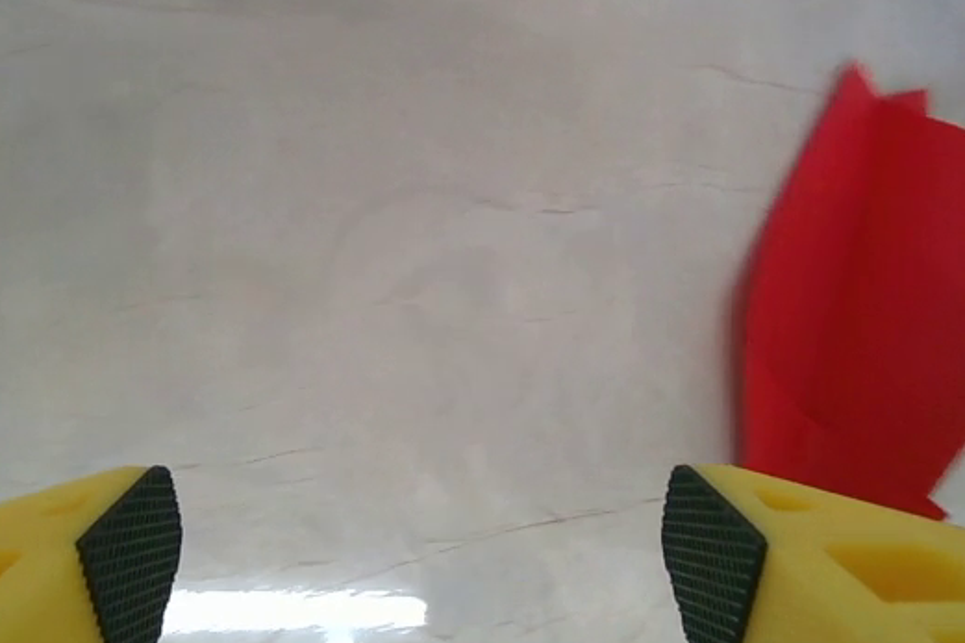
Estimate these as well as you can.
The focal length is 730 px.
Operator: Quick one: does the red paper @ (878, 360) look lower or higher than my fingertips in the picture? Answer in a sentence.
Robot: In the picture, the red paper @ (878, 360) appears higher than the fingertips.
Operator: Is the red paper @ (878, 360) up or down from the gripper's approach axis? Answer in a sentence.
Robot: Shift down.
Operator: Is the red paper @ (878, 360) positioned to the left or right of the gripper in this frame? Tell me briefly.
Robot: My answer: right.
